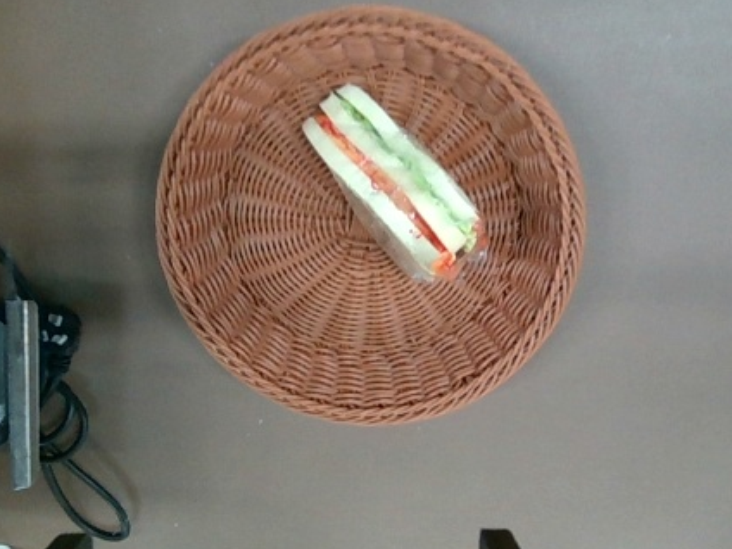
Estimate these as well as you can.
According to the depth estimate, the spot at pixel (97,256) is 53.0 cm from the camera.
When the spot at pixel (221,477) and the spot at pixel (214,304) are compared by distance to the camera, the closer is the spot at pixel (214,304).
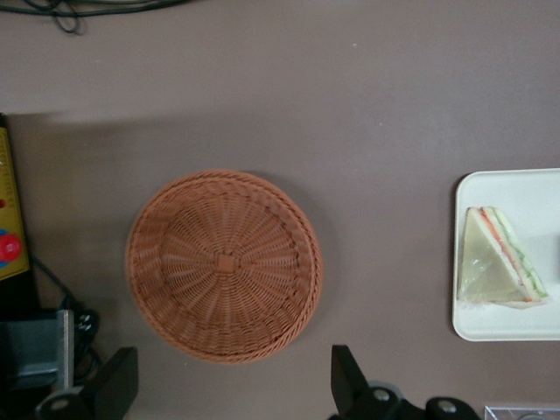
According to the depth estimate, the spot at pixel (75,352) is 55.1 cm from the camera.
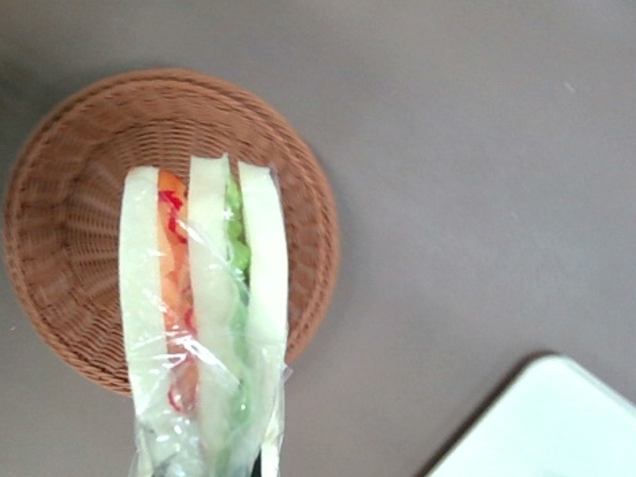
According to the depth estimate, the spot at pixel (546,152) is 49.3 cm from the camera.
